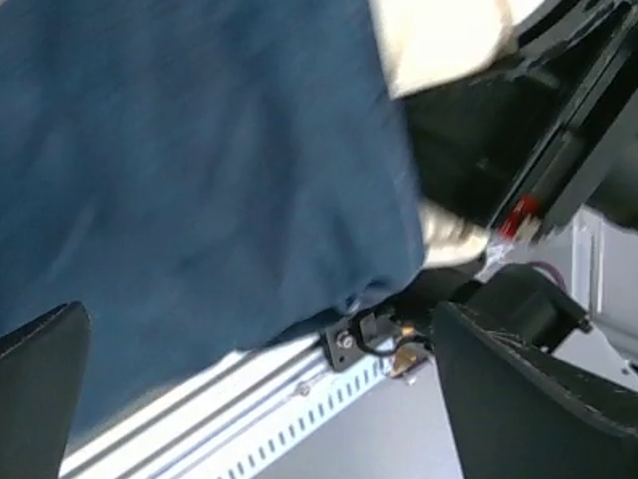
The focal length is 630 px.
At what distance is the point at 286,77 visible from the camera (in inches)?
8.82

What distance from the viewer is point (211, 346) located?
0.266 metres

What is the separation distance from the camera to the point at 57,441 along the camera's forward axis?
5.04 inches

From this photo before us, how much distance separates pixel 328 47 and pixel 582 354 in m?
0.330

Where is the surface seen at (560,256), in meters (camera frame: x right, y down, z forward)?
(0.264, 0.018, 0.729)

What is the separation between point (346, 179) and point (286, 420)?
34.6cm

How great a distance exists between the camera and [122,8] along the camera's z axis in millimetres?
209

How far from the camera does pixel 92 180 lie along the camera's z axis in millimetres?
223

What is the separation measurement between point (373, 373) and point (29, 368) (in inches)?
19.34

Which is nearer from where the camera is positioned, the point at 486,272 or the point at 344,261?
the point at 344,261

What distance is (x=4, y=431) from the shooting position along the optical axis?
0.101m

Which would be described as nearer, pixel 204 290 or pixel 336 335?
pixel 204 290

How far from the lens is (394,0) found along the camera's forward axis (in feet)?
0.752

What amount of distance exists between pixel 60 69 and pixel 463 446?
0.174 metres

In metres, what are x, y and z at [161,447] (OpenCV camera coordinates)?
(-0.117, 0.153, 0.462)

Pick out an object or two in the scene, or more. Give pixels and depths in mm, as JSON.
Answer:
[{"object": "pillowcase", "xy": [69, 135], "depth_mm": 218}]

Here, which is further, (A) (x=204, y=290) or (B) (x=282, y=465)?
(B) (x=282, y=465)

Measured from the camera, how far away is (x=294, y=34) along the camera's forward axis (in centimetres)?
21.8
